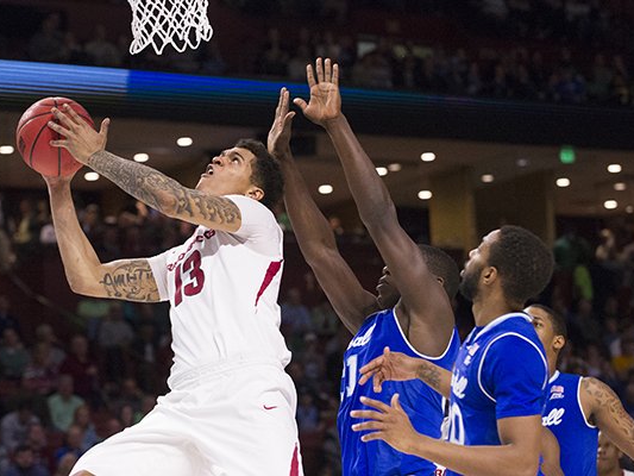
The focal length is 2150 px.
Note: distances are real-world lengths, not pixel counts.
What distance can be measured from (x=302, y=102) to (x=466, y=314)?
59.8ft

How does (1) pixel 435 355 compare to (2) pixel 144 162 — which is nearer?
(1) pixel 435 355

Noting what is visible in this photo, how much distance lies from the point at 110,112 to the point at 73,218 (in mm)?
14070

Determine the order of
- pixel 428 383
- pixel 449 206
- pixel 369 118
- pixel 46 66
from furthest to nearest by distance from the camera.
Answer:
pixel 449 206 → pixel 369 118 → pixel 46 66 → pixel 428 383

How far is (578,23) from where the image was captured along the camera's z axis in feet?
101

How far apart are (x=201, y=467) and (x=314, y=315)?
53.8 ft

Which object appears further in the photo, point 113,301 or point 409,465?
point 113,301

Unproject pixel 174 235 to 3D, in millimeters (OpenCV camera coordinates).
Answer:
(-1531, -32, 23050)

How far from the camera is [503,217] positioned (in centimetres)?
3107

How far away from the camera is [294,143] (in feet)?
87.6

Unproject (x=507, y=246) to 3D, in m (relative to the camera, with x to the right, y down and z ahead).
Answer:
(0.56, 0.03, 6.27)

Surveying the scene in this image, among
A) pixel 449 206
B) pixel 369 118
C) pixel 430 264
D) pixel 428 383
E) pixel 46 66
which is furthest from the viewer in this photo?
pixel 449 206

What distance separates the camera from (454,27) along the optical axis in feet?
97.8

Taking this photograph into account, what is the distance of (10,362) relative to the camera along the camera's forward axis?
1920 cm

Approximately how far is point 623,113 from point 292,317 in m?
6.51

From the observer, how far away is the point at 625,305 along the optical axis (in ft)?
89.0

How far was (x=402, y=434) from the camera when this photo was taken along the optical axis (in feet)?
17.0

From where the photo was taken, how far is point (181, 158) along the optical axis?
27296mm

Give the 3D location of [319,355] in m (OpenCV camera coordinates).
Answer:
(0.02, 1.19, 21.82)

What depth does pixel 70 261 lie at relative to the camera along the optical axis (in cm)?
786

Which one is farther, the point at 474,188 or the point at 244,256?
the point at 474,188

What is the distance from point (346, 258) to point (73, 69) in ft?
19.4

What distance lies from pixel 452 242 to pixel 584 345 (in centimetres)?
471
